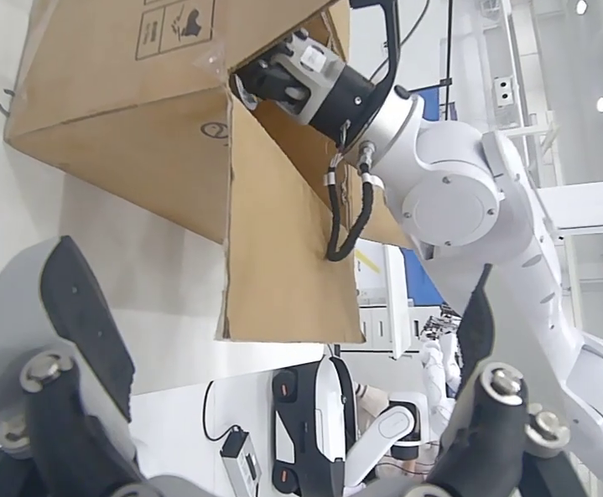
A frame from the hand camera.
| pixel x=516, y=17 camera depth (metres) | 5.70 |
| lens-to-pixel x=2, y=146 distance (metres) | 0.24 |
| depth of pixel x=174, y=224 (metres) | 0.41 |
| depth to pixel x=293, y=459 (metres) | 1.97 |
